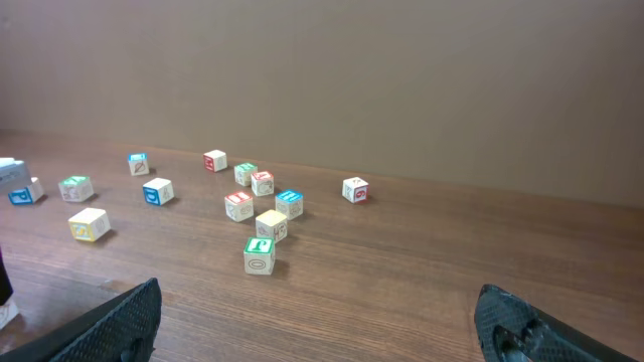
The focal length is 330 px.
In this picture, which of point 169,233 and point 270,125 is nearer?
point 169,233

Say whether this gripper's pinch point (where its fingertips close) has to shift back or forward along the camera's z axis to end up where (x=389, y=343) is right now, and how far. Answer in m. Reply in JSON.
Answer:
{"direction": "forward", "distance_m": 0.197}

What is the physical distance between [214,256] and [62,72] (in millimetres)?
629

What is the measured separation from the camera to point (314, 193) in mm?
549

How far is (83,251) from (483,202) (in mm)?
579

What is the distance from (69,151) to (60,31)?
24.5cm

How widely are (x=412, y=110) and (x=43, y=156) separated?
0.729 m

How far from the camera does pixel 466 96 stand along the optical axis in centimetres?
53.5

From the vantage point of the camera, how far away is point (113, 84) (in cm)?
68.8

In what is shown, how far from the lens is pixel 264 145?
66.4cm

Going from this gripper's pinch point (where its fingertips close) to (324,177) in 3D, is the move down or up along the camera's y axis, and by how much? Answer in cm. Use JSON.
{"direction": "up", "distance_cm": 3.9}

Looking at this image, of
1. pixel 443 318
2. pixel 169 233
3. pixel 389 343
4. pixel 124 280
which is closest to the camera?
pixel 389 343

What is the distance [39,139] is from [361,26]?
76.4 cm

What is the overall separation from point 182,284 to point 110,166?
0.396 m

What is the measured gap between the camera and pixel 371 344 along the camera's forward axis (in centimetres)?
29.0

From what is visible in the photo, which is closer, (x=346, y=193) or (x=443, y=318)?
(x=443, y=318)

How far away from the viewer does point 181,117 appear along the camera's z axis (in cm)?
68.1

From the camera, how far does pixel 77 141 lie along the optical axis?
74.2 centimetres

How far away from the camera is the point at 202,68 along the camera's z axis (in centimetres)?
62.5

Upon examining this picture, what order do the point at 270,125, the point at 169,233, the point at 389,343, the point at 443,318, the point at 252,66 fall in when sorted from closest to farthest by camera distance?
1. the point at 389,343
2. the point at 443,318
3. the point at 169,233
4. the point at 252,66
5. the point at 270,125

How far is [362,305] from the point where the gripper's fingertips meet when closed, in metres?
0.258

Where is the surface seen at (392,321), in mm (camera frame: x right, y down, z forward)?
(72, 137, 314)

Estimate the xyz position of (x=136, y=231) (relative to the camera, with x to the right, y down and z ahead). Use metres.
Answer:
(-0.243, 0.069, 0.432)

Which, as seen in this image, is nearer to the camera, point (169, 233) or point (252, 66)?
point (169, 233)

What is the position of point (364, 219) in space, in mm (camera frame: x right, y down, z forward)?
(67, 58, 481)

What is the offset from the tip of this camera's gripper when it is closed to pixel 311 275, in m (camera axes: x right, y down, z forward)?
(-0.008, 0.073, 0.274)

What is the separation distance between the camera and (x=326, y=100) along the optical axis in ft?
1.949
